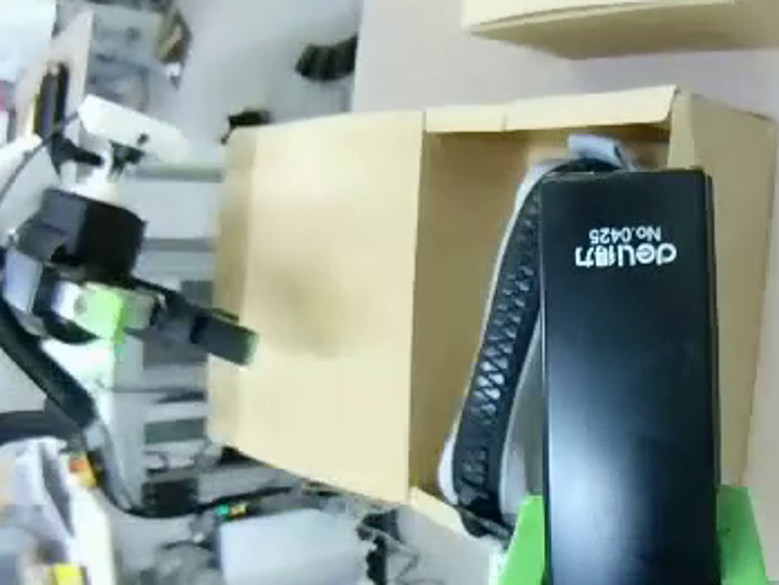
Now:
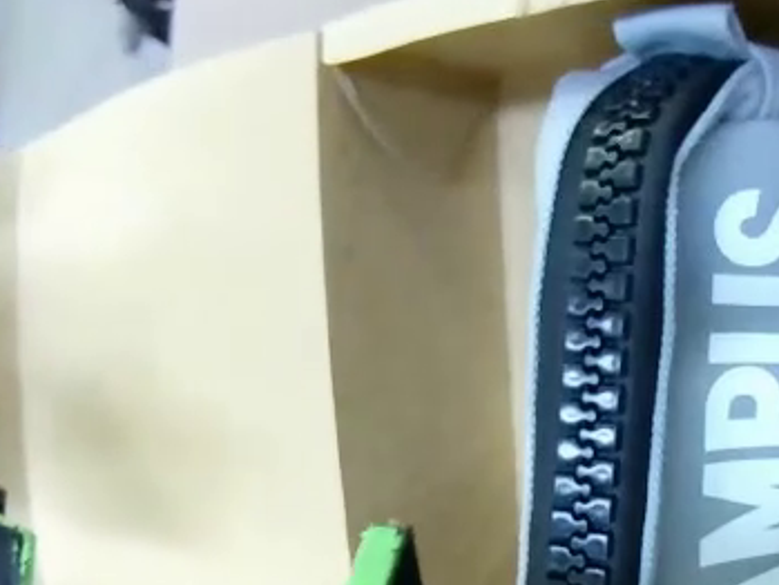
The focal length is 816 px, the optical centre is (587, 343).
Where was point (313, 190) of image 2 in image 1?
[416, 191]
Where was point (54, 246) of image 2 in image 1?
[278, 191]
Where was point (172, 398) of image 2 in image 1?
[336, 282]
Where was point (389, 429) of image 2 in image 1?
[441, 312]
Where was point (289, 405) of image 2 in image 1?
[393, 293]
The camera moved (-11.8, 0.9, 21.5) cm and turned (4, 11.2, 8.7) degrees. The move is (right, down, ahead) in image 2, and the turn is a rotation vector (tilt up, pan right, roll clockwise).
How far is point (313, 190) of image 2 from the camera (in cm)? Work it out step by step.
Match in image 1: (416, 191)
Lens distortion: too large to triangulate
Depth by eye ~ 21.6 cm
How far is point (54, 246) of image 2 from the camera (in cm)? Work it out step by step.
Match in image 1: (278, 191)
Lens distortion: too large to triangulate
Depth by eye ~ 26.5 cm
